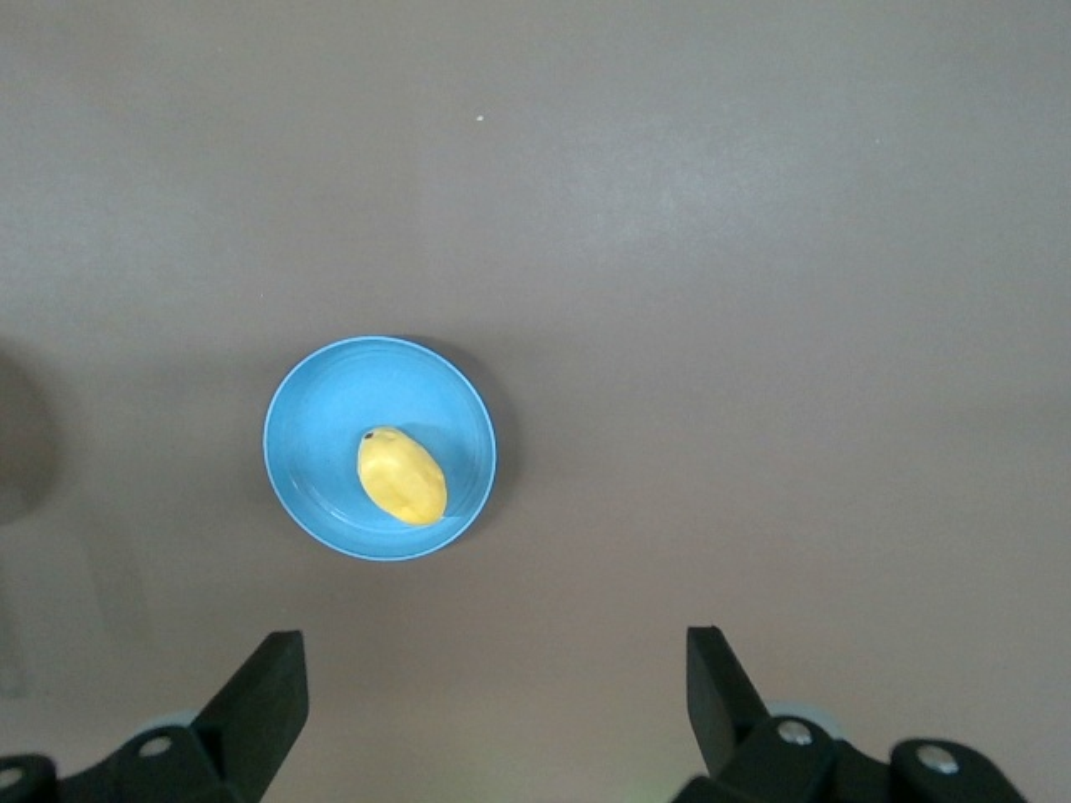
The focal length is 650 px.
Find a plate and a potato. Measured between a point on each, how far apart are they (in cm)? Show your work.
Plate: at (303, 452), depth: about 56.5 cm
Potato: at (404, 475), depth: about 51.5 cm
Gap across the image: about 10.0 cm
Depth gap = 56.5 - 51.5 = 5.0 cm
Straight-line distance = sqrt(gap across the image^2 + depth gap^2) = sqrt(10.0^2 + 5.0^2) = 11.2 cm
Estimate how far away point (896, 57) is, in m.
0.488
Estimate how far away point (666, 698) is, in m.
0.617
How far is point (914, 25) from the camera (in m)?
0.483
